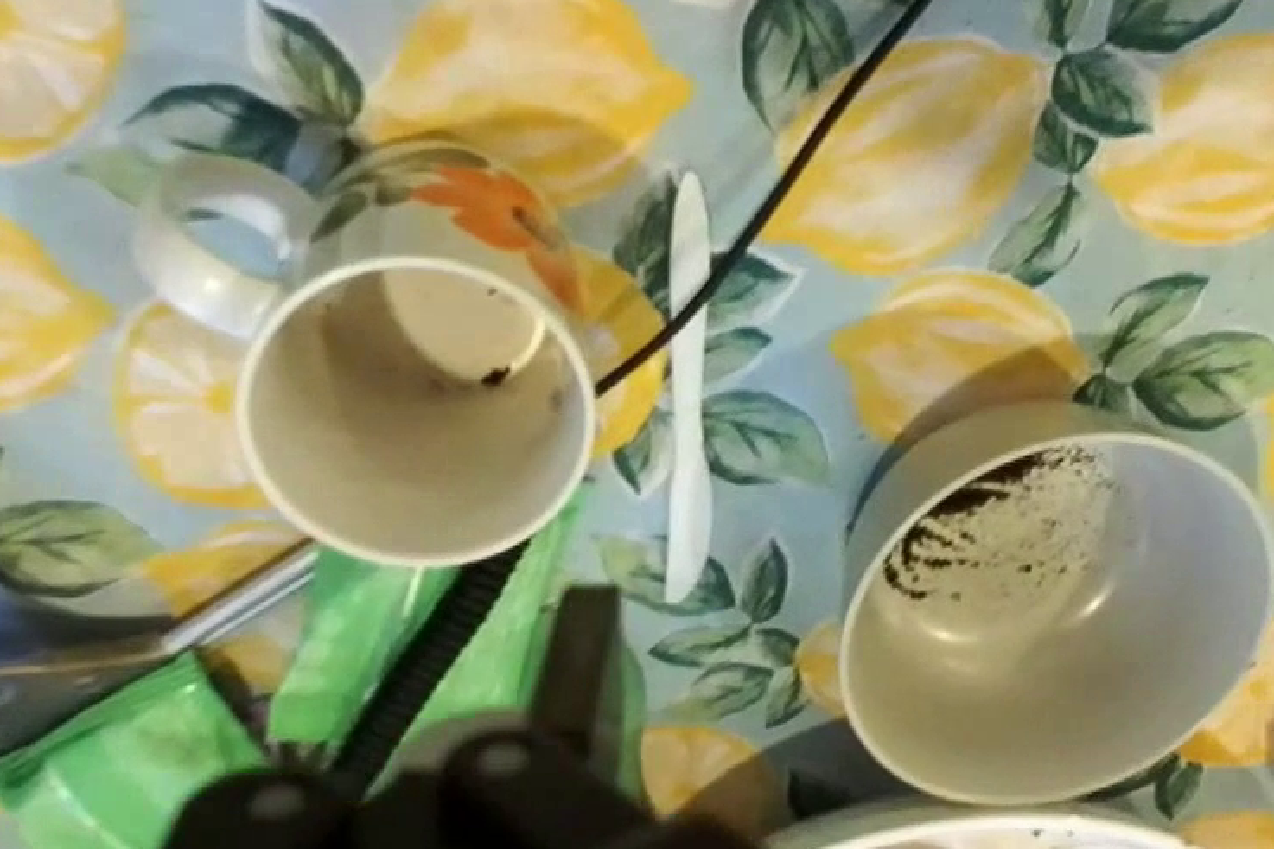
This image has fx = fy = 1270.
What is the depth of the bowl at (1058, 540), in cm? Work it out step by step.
True size ≈ 14.0 cm
Opposite edges: (847, 602), (1273, 602)
Size in pixels = 1273 - 847 = 426 px
Distance from the camera = focal length · true size / size in pixels = 1270 · 14.0 / 426 = 41.7 cm
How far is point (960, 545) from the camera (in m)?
0.455
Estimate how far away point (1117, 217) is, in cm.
40.8
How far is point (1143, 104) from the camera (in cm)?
39.0
